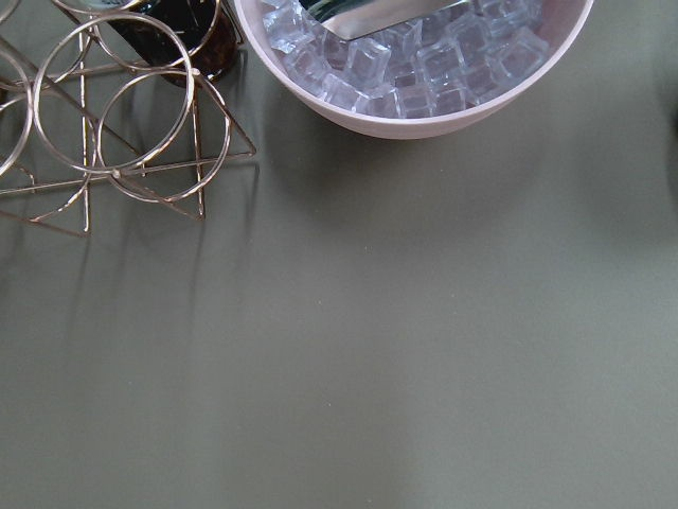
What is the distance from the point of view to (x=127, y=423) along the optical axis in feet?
1.136

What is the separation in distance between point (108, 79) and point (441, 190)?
27.5 centimetres

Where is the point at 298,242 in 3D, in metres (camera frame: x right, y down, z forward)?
(-0.030, -0.008, 0.352)

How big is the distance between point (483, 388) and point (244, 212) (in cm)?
20.7

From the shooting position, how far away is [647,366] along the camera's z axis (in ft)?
1.039

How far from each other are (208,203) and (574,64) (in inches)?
11.17

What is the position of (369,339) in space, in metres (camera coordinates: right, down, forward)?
(0.020, 0.060, 0.337)

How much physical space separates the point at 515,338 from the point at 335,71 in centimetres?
20.9

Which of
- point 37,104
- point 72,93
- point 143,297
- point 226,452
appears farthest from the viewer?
point 72,93

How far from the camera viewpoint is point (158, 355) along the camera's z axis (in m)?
0.351

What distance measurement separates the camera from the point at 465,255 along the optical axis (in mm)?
338

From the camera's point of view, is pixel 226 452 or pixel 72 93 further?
pixel 72 93

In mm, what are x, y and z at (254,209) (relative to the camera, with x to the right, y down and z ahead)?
(-63, -32, 359)

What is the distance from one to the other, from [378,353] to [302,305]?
0.205 feet

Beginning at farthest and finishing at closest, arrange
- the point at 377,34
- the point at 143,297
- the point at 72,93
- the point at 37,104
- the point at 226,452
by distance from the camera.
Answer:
the point at 72,93 → the point at 143,297 → the point at 226,452 → the point at 377,34 → the point at 37,104

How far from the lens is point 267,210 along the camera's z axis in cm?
35.8

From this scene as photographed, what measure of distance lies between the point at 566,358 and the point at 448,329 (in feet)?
0.256

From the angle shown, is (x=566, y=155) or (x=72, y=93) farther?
(x=72, y=93)

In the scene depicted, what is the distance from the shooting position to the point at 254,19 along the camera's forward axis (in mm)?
288

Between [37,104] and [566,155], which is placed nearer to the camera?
[37,104]

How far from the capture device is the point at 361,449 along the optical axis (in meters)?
0.328

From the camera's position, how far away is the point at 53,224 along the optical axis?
14.74 inches

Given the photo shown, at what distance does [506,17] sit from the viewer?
0.292 m
